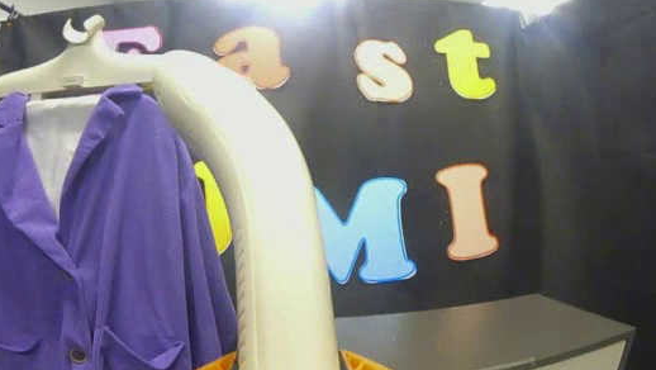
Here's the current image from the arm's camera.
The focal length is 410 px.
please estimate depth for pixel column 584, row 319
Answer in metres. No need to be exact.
0.57 m
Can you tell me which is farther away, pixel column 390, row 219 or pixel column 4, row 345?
pixel column 390, row 219
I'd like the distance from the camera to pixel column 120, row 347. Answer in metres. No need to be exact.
0.41 m
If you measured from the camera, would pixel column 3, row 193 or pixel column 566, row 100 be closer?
pixel column 3, row 193
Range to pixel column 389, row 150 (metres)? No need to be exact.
1.16 m
